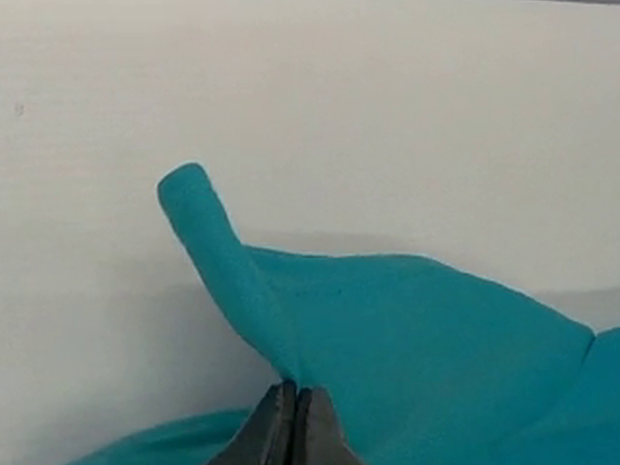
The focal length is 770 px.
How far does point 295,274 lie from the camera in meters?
0.261

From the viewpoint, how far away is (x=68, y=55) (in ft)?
0.907

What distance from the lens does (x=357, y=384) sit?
0.250 meters

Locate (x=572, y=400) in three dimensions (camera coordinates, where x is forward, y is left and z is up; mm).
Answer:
(279, -99, -63)

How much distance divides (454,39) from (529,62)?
36mm

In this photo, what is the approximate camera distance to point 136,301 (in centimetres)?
25.4

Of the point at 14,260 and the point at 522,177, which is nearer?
the point at 14,260

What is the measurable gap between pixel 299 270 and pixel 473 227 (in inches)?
3.06

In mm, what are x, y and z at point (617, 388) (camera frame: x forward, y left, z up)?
(285, -118, -60)

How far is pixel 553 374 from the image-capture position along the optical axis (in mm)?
276

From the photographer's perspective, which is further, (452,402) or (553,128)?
(553,128)

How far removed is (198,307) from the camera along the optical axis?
0.259 meters

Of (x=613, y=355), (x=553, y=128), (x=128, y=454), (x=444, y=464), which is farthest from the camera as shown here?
(x=553, y=128)

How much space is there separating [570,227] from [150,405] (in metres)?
0.181

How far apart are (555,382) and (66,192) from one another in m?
0.186

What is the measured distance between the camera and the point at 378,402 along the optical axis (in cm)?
25.0

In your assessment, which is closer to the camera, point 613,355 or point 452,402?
point 452,402

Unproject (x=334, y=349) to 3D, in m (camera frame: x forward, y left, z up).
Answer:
(0.252, -0.008, -0.039)

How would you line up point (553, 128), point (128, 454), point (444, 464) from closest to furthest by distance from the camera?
point (128, 454), point (444, 464), point (553, 128)

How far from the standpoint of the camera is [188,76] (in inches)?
11.27

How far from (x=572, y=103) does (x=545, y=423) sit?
0.140 metres

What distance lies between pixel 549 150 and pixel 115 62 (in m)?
0.175

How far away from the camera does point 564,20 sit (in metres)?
0.345
